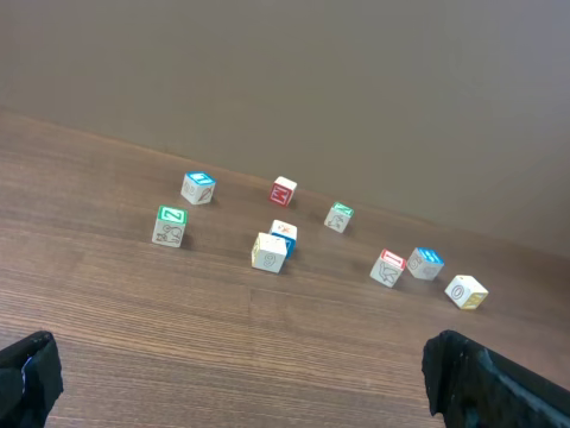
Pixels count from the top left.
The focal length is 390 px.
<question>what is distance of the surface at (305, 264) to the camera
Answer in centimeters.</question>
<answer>45.8 cm.</answer>
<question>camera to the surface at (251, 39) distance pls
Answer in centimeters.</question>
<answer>Maybe 52.7 cm.</answer>
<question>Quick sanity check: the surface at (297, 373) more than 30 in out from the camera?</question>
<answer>no</answer>
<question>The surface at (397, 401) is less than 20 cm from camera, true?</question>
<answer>no</answer>
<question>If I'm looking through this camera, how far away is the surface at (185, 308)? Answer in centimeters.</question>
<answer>The depth is 33.1 cm.</answer>
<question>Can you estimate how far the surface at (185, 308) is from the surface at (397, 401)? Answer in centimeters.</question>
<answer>Estimated: 19.4 cm.</answer>
